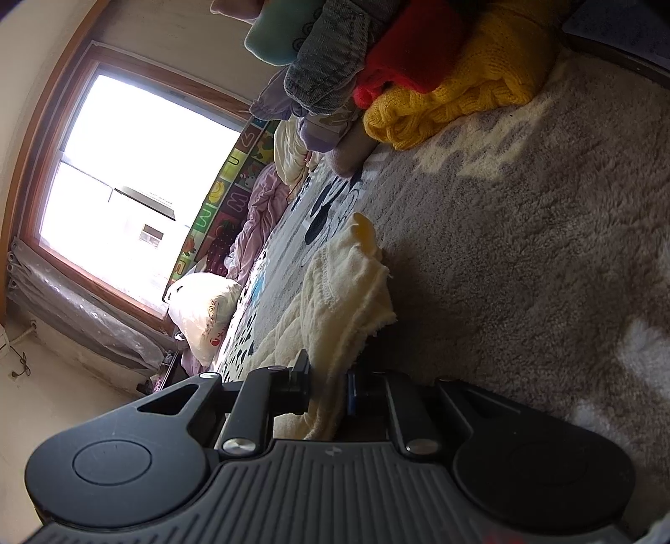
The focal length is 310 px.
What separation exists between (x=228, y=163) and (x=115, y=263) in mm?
1041

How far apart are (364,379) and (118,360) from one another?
2.274 m

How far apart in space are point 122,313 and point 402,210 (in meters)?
2.148

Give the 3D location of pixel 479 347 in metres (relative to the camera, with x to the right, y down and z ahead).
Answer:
(0.046, 0.020, 0.087)

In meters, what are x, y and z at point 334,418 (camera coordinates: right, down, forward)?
(0.001, 0.048, 0.103)

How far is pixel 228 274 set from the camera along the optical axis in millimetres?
1361

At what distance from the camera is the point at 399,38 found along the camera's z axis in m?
0.100

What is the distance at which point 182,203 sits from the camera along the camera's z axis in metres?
1.695

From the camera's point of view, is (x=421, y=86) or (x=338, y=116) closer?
(x=421, y=86)

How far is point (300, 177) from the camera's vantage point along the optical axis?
1087 millimetres

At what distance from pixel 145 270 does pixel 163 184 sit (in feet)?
1.848

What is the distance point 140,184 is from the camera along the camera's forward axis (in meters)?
1.610

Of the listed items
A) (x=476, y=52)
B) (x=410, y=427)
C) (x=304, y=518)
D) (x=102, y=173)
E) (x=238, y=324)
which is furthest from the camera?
(x=102, y=173)

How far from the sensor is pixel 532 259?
77 millimetres

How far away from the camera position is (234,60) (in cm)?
138.5

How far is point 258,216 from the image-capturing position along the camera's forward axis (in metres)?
1.305

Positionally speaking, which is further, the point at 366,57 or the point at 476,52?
the point at 366,57

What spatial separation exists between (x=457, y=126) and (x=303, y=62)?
0.318ft

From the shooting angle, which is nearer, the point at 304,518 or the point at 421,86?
the point at 304,518

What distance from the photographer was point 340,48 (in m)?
0.113

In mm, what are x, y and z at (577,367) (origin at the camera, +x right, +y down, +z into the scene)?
(56, 19, 52)

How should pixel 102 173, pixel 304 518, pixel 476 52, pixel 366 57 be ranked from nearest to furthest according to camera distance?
pixel 304 518 → pixel 476 52 → pixel 366 57 → pixel 102 173

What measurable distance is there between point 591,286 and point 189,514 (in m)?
0.095
